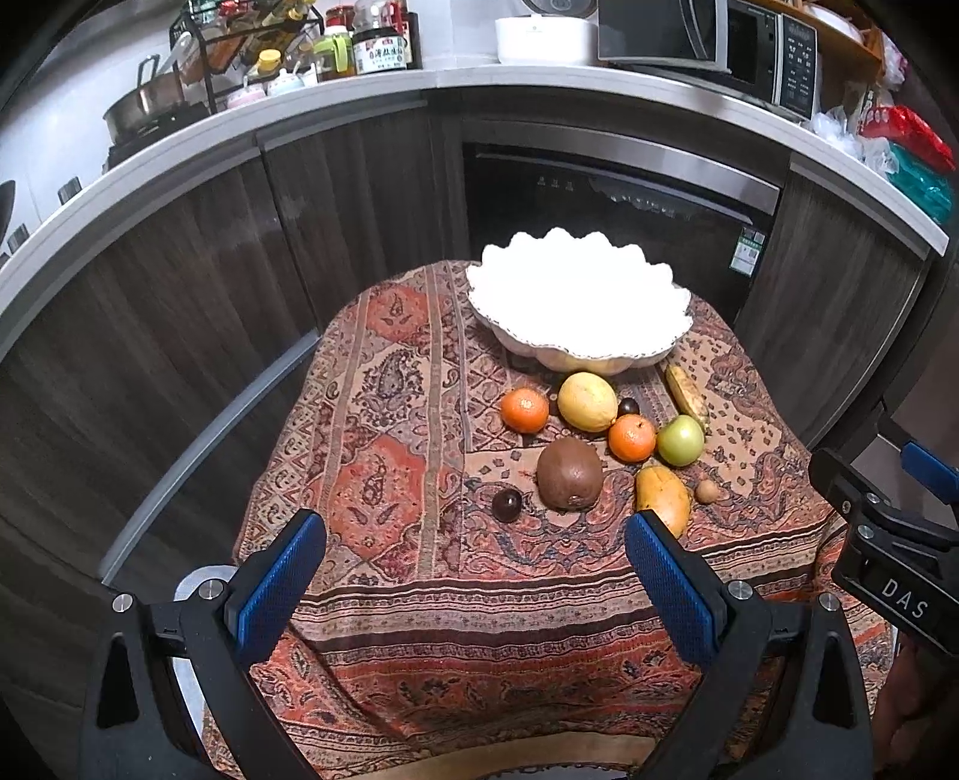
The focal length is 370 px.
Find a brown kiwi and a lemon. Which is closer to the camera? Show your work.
Brown kiwi: at (568, 473), depth ≈ 28.6 cm
Lemon: at (588, 402), depth ≈ 33.2 cm
Compare the depths: 28.6 < 33.2
Answer: brown kiwi
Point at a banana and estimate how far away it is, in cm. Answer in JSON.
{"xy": [687, 393], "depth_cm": 35.7}
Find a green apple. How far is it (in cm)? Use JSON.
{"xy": [680, 439], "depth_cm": 30.7}
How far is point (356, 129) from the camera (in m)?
0.443
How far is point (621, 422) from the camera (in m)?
0.330
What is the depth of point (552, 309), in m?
0.482
